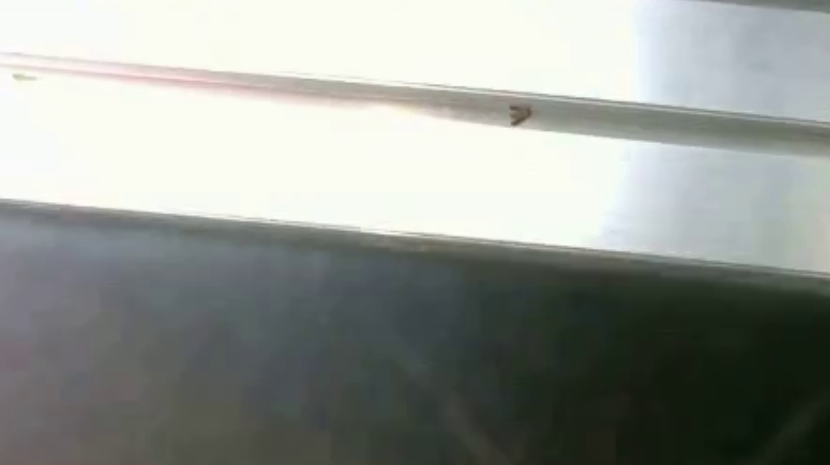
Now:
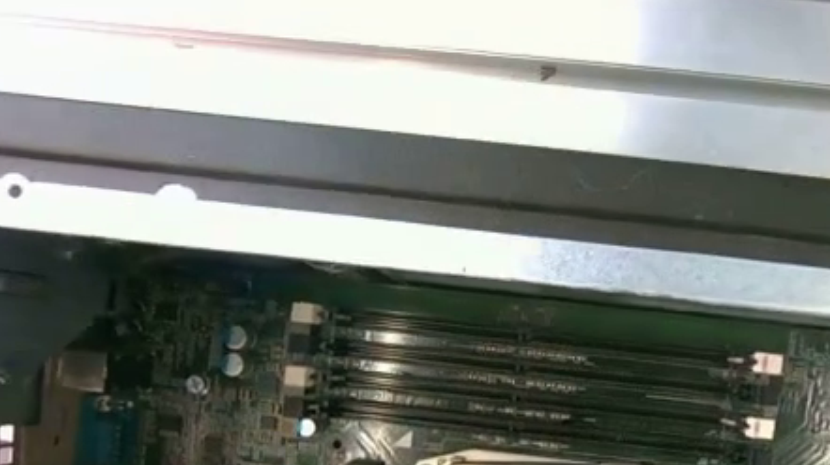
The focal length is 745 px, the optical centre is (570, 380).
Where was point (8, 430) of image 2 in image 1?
out of view
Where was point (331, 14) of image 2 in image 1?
[225, 35]
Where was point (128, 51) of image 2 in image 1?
out of view
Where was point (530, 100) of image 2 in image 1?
[495, 149]
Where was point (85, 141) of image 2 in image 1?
out of view
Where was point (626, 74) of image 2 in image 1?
[626, 114]
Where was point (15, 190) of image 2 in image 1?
out of view
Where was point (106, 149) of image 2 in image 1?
out of view
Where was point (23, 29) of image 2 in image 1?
out of view
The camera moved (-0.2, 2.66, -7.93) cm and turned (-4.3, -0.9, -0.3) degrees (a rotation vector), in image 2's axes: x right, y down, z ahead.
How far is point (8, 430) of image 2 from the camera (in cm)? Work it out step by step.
Match in image 1: out of view, so can't triangulate
Depth by eye ≈ 21.9 cm
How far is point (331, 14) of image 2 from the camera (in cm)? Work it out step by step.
Match in image 1: (225, 35)
Lens distortion: small
Corrected for the turn = (225, 35) rotated by (4.3, 0.9, 0.3) degrees = (228, -35)
Parallax in x = 228 − 331 = -103 px
Pixels from centre = 228 − 570 = -342 px
Depth = (focal length × move right − pixels from centre × move ahead) ÷ parallax = (745 × (-0.2) − (-342) × (-7.93)) ÷ (-103) = (-149 − 2712.06) ÷ (-103) = -2861.06 ÷ (-103) = 27.8 cm
